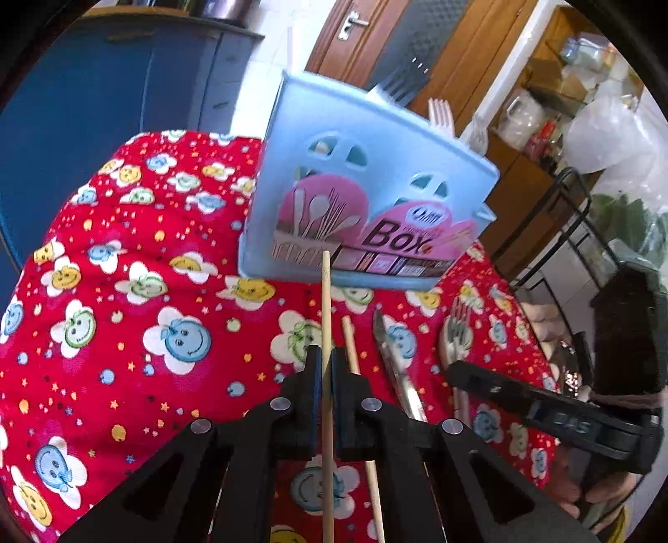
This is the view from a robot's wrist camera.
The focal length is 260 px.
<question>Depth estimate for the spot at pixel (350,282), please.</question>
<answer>Looks like 194 millimetres.</answer>
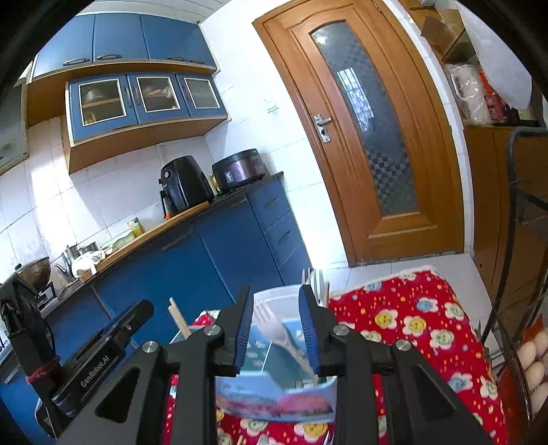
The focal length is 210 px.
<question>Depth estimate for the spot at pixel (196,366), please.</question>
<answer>Looks like 58 millimetres.</answer>
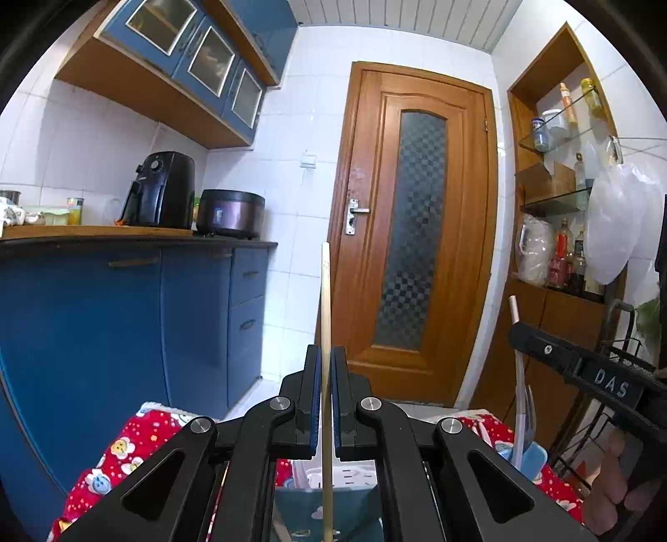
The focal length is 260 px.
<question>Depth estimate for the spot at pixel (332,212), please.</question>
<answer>Looks like 1231 millimetres.</answer>
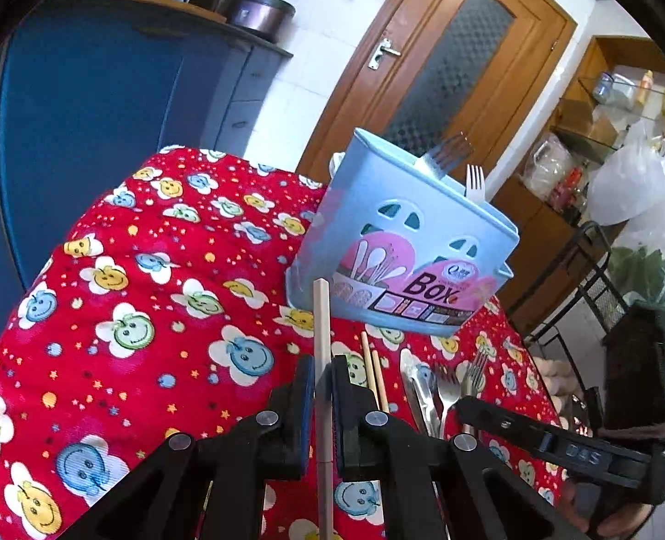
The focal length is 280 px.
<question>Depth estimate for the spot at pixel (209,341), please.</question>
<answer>Looks like 154 millimetres.</answer>
